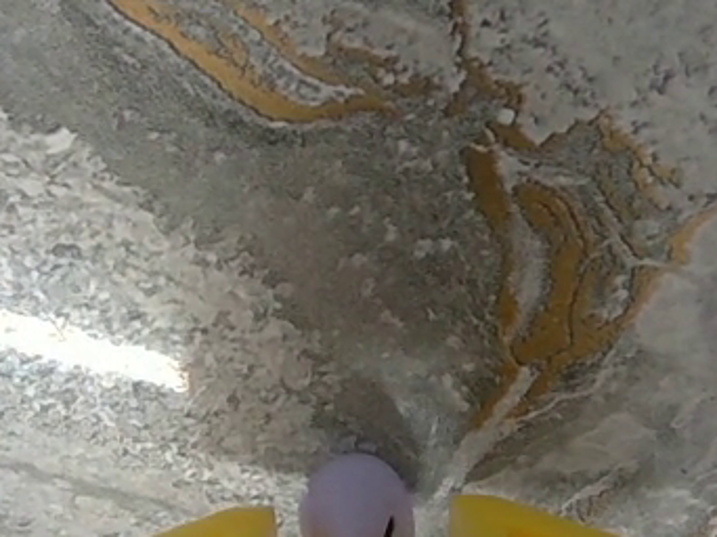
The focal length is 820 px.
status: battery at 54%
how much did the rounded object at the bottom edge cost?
Can't tell from a photo.
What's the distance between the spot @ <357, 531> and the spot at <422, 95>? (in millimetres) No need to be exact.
50 millimeters.
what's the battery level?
The battery is at 54%.
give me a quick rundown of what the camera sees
The view is mostly a grey and white stone-patterned surface with rusty orange-brown veins and a bright light reflection on the left. At the bottom edge there are two yellow gripper tips with a smooth, rounded pale lilac object between them.
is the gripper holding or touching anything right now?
A rounded pale lilac object sits between the yellow fingertips, but I can't tell for sure whether they're touching it.
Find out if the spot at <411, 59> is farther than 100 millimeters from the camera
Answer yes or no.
No.
